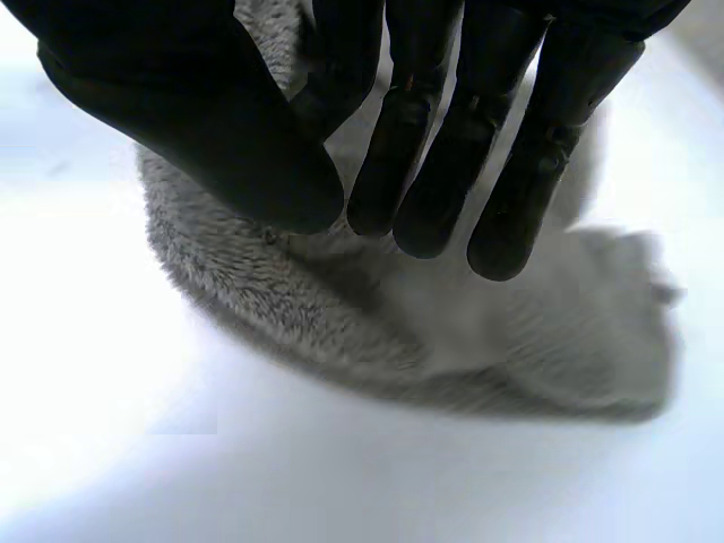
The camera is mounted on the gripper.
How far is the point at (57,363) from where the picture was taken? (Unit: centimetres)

Depth: 18.1 centimetres.

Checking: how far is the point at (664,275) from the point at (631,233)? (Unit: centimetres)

Best guess: 3.9 centimetres.

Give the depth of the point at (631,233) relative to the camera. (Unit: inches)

Depth: 13.8 inches.

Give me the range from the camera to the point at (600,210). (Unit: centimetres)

Looks like 35.2 centimetres.

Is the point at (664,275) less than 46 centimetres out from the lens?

yes

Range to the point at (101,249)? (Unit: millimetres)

About 204 millimetres from the camera.

